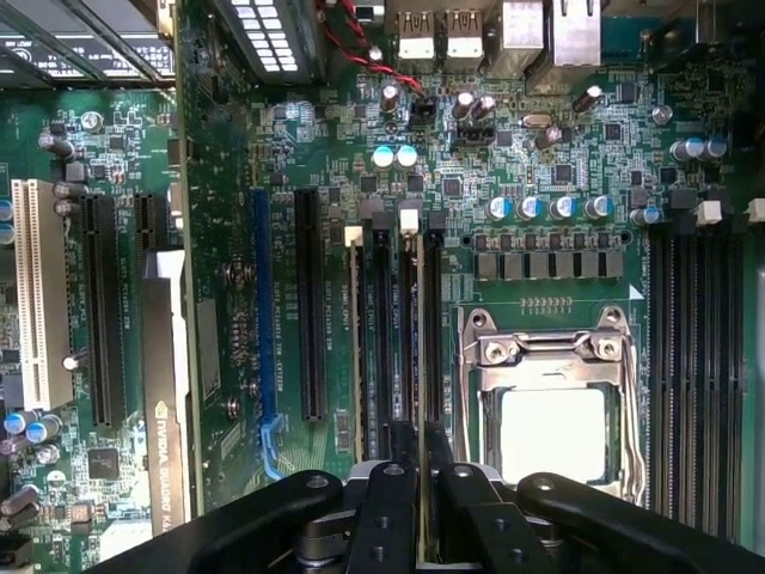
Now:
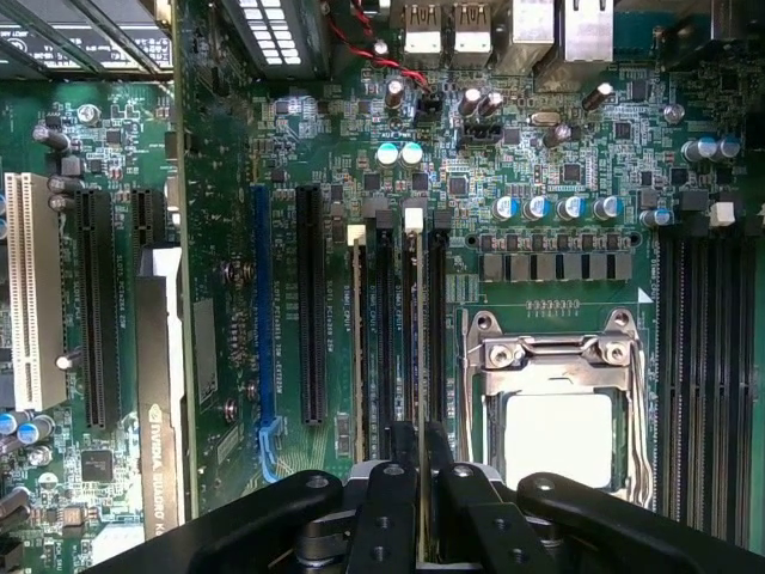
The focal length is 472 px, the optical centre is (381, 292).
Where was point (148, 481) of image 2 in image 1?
[155, 475]
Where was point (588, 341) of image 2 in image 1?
[581, 337]
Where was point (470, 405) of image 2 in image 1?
[466, 401]
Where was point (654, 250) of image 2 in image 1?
[644, 248]
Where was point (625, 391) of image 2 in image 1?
[618, 386]
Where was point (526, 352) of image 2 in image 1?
[520, 348]
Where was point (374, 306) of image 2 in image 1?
[372, 305]
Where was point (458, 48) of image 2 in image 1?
[450, 53]
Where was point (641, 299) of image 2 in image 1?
[632, 296]
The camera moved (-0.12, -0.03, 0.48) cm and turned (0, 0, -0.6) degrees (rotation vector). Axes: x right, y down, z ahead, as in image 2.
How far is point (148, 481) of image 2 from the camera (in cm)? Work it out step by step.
Same point in image 1: (155, 475)
Lens distortion: small
With the camera's turn undone = (155, 475) rotated by (0, 0, 0.6) degrees = (153, 473)
Disparity in y = 473 - 481 = -8 px, too small to triangulate
Depth ~ 11.6 cm
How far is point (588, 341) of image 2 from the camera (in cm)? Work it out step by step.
Same point in image 1: (581, 337)
Lens distortion: small
With the camera's turn undone = (581, 337) rotated by (0, 0, 0.6) degrees = (581, 339)
Disparity in x = 581 - 588 = -7 px, too small to triangulate
Depth ~ 18.6 cm
